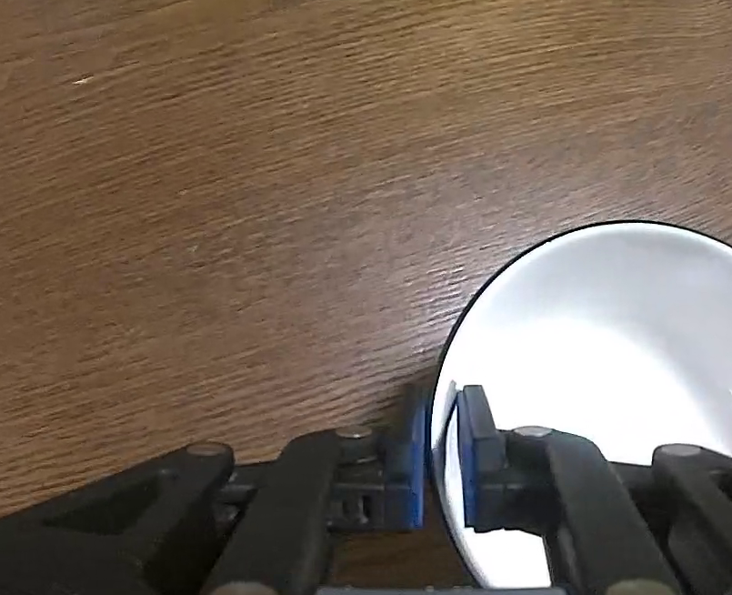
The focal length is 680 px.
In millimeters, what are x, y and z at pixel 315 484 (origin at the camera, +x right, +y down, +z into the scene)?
(-7, 26, 92)

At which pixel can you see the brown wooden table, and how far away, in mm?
(177, 176), 232 mm

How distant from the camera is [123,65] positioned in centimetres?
24.8

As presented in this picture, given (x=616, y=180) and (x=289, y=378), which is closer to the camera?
(x=289, y=378)

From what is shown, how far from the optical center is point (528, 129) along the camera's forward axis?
246 millimetres

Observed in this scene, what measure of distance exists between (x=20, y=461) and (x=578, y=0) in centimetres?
28.9

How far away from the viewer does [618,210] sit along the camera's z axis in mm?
236

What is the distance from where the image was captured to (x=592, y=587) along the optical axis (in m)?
0.062

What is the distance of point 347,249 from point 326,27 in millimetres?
99

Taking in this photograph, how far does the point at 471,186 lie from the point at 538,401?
89 mm

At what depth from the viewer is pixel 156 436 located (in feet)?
0.658

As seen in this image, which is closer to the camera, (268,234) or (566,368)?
(566,368)

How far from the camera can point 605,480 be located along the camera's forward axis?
3.45 inches

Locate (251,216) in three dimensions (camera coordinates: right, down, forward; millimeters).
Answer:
(-39, -27, 228)

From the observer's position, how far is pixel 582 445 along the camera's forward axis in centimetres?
10.3

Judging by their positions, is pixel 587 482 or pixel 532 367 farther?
pixel 532 367

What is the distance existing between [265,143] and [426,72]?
69 millimetres

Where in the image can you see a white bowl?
(656, 348)

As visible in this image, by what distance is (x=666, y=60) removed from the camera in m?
0.264
